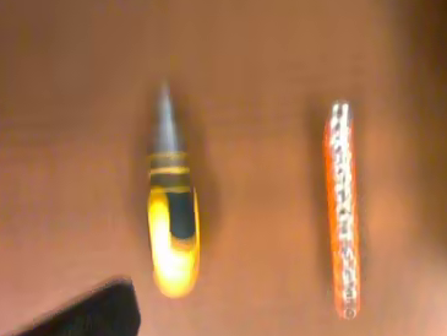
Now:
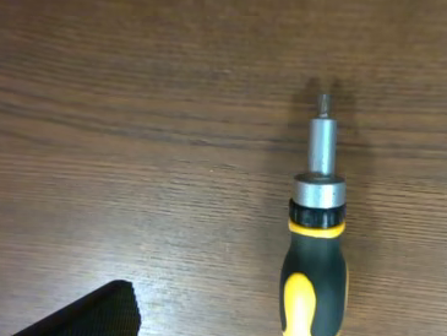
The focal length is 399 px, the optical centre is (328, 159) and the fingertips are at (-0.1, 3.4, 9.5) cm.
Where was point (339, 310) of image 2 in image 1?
[191, 226]
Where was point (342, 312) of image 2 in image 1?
[194, 229]
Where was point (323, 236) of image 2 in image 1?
[171, 171]
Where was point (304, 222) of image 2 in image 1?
[157, 164]
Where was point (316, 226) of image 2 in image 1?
[165, 165]
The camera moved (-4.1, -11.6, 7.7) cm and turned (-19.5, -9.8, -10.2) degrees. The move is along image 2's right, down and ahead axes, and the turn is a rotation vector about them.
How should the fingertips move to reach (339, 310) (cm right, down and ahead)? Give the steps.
Same point in image 1: (191, 226)
Lens distortion: small
Without the rotation = (191, 226) rotated by (19.5, 9.8, 10.2) degrees = (266, 71)
Shift in y = 71 − 310 = -239 px
Pixels from centre = 71 − 159 = -88 px
Depth = (focal length × move down − pixels from centre × move ahead) ÷ shift = (399 × (-11.6) − (-88) × 7.7) ÷ (-239) = (-4628.4 − (-677.6)) ÷ (-239) = -3950.8 ÷ (-239) = 16.5 cm
Right of the camera = (x − centre x) × depth ÷ focal length = (339 − 328) × 16.5 ÷ 399 = 0.5 cm
Down from the camera = (y − centre y) × depth ÷ focal length = (310 − 159) × 16.5 ÷ 399 = 6.2 cm
From the fingertips = (right, down, depth) − fingertips = (0.5, 6.2, 16.5) − (-0.1, 3.4, 9.5) = (0.6, 2.8, 7.0) cm
Would the fingertips close on that exact spot? no
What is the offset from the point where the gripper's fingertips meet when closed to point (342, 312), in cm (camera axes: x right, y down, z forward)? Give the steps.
Same point in image 1: (194, 229)
Lens distortion: small
Without the rotation = (194, 229) rotated by (19.5, 9.8, 10.2) degrees = (268, 74)
Shift in y = 74 − 312 = -238 px
Pixels from centre = 74 − 159 = -85 px
Depth = (focal length × move down − pixels from centre × move ahead) ÷ shift = (399 × (-11.6) − (-85) × 7.7) ÷ (-238) = (-4628.4 − (-654.5)) ÷ (-238) = -3973.9 ÷ (-238) = 16.7 cm
Right of the camera = (x − centre x) × depth ÷ focal length = (342 − 328) × 16.7 ÷ 399 = 0.6 cm
Down from the camera = (y − centre y) × depth ÷ focal length = (312 − 159) × 16.7 ÷ 399 = 6.4 cm
From the fingertips = (right, down, depth) − fingertips = (0.6, 6.4, 16.7) − (-0.1, 3.4, 9.5) = (0.7, 3.0, 7.2) cm
Would the fingertips close on that exact spot? no
